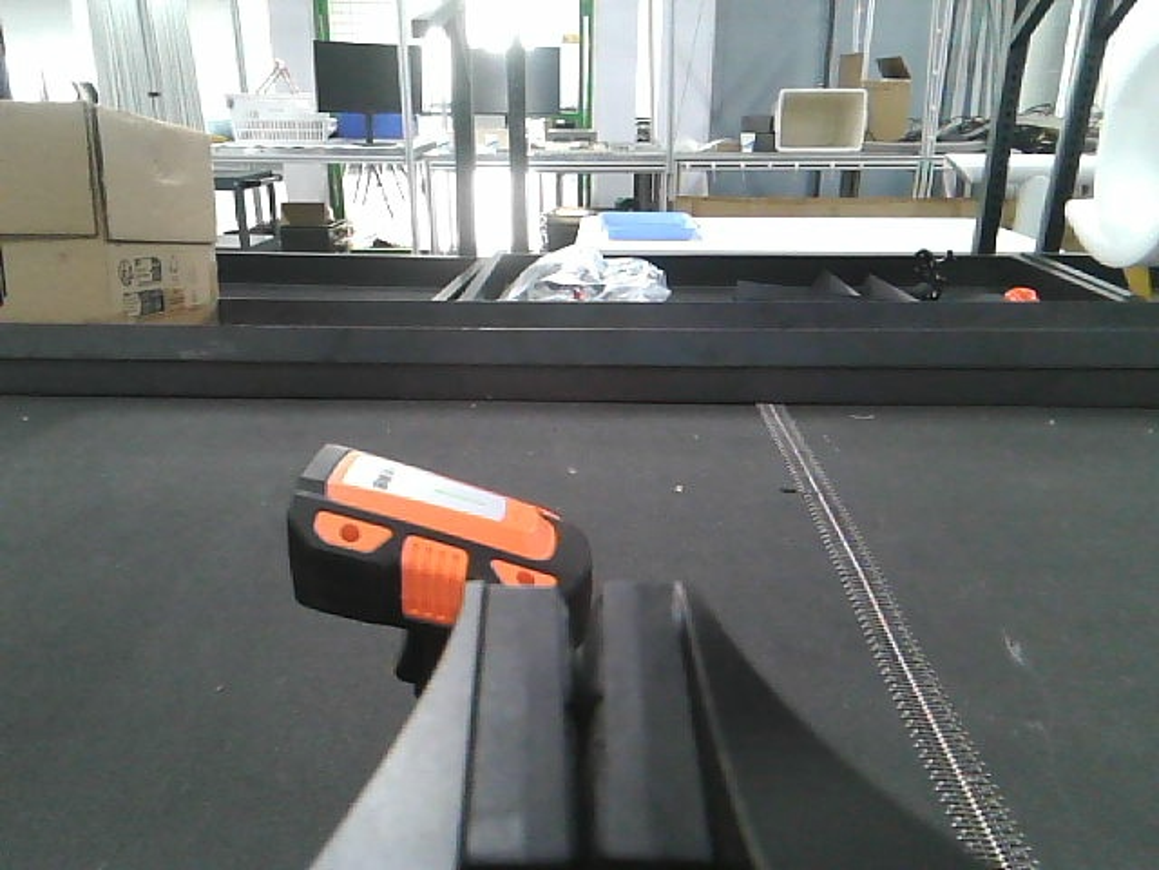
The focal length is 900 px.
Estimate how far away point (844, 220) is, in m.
2.601
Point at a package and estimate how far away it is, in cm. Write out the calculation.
Position in the image: (573, 272)
Opposite edges: (523, 272), (664, 275)
Span in pixels = √((664 − 523)² + (275 − 272)²) = 141 px
True span ≈ 27.1 cm
Distance from the camera = focal length × true span / span in pixels = 900 × 27.1 / 141 = 173.0 cm
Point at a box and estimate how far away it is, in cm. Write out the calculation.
Position in the image: (55, 280)
Opposite edges: (108, 243), (108, 321)
Span in pixels = 321 − 243 = 78 px
True span ≈ 8.1 cm
Distance from the camera = focal length × true span / span in pixels = 900 × 8.1 / 78 = 93.5 cm
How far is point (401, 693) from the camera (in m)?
0.492
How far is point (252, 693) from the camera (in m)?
0.492
